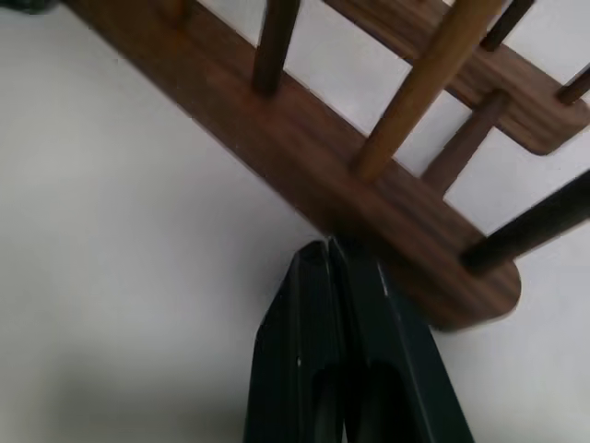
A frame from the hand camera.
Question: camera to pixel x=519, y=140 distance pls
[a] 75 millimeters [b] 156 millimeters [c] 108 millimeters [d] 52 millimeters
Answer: [b] 156 millimeters

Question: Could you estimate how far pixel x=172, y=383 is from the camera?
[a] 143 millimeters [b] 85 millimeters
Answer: [b] 85 millimeters

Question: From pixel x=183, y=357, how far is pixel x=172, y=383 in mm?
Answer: 6 millimeters

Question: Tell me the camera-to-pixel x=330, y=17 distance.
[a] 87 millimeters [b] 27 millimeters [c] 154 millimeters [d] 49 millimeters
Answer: [c] 154 millimeters

